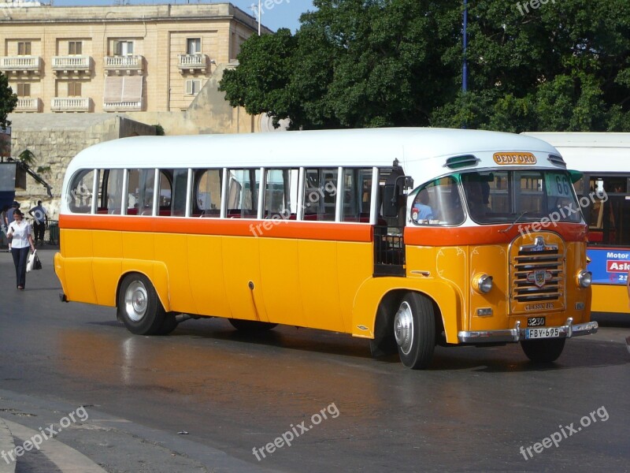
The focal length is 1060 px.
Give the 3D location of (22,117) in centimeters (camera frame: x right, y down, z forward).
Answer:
(-1492, -609, 5422)

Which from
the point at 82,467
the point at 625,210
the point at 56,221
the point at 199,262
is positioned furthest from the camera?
the point at 56,221

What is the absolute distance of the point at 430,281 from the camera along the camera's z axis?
1098 cm

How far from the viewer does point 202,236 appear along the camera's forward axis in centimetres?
1362

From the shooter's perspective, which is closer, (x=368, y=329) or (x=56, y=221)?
(x=368, y=329)

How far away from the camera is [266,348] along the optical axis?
13320 mm

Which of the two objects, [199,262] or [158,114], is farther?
[158,114]

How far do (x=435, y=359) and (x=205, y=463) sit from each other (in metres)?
5.60

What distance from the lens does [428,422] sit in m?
8.61

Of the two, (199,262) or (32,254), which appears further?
(32,254)

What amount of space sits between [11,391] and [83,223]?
549 centimetres

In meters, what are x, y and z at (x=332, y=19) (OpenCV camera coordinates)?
(0.57, -6.97, 34.16)

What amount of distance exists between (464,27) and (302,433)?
23.7 metres

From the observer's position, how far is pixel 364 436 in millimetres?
8062

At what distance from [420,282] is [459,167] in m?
1.27

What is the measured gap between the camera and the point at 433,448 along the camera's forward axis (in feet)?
25.2

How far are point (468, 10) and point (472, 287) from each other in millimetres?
21847

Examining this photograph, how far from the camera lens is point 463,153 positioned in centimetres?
1120

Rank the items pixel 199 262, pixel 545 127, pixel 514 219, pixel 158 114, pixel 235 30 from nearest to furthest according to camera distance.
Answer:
1. pixel 514 219
2. pixel 199 262
3. pixel 545 127
4. pixel 158 114
5. pixel 235 30

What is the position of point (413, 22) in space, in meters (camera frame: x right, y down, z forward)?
(2.93, -6.35, 31.55)

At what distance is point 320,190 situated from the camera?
1223 centimetres

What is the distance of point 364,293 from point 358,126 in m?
22.7

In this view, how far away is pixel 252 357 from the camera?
40.9 feet
